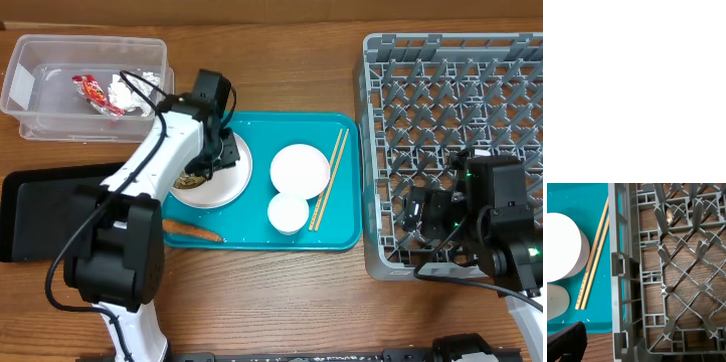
Operator: is the rack at (713, 257) further away than 500 mm from cam
Reply YES or NO.
Robot: NO
Operator: is point (677, 195) further away than 650 mm from cam
Reply YES or NO.
Robot: NO
Operator: is point (725, 211) further away than 470 mm from cam
Reply YES or NO.
Robot: NO
Operator: is point (719, 207) further away than 400 mm from cam
Reply YES or NO.
Robot: NO
